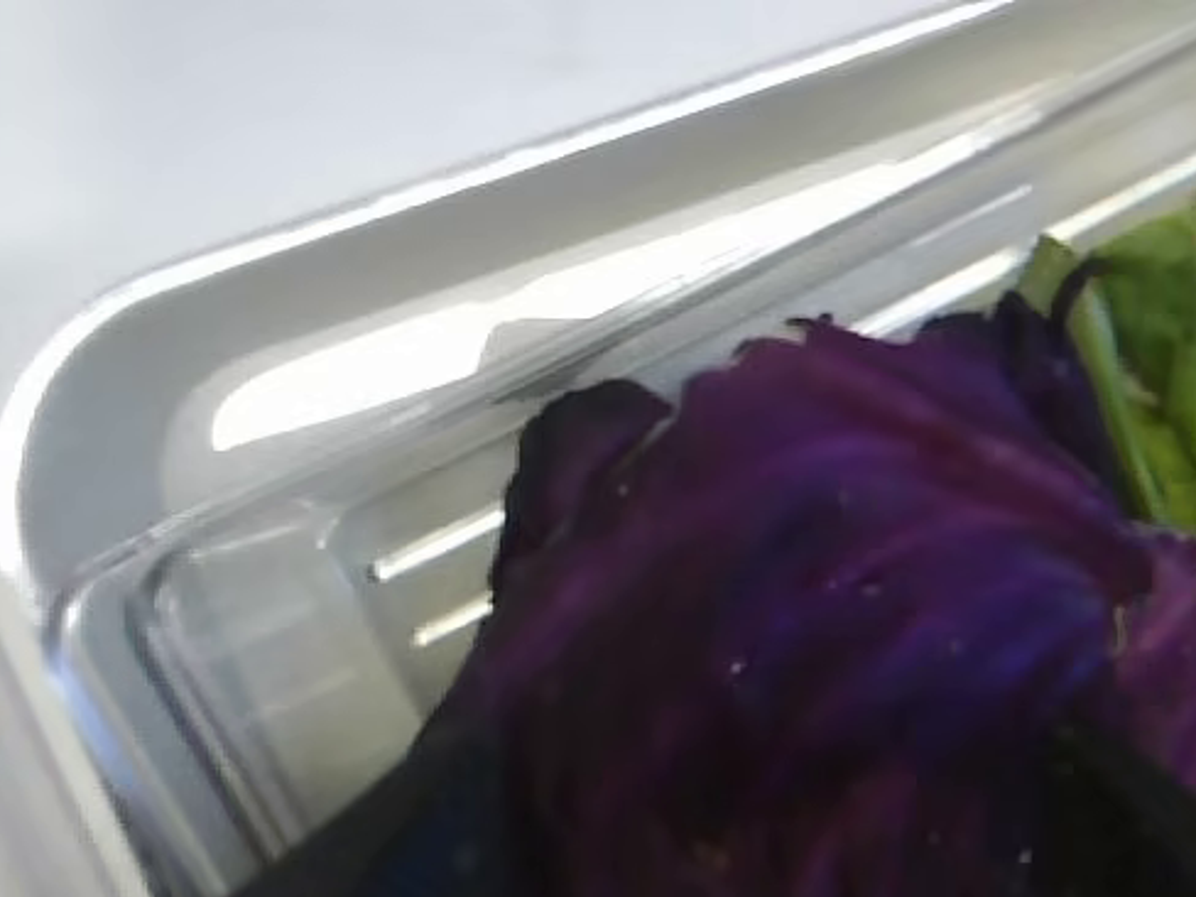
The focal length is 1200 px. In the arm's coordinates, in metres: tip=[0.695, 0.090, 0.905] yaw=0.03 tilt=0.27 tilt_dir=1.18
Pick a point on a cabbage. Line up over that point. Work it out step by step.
Cabbage: at (805, 611)
Where the gripper would land: (764, 786)
Offset right in the image ≈ 0.006 m
Offset up in the image ≈ 0.018 m
Image right, in the arm's axes = (cos(yaw), sin(yaw)) = (cos(0.03), sin(0.03)) = (1.000, 0.030)
Image up, in the arm's axes = (-sin(yaw), cos(yaw)) = (-0.030, 1.000)
Move = offset right × image right + offset up × image up = 0.006 × (1.000, 0.030) + 0.018 × (-0.030, 1.000) = (0.005, 0.018) m
New position = tip + move = (0.695, 0.090) + (0.005, 0.018) = (0.700, 0.108) m
Distance to move = √(0.005² + 0.018²) = 0.019 m
Lined up before moving (within 0.02 m)? 0.019 < 0.02, so yes
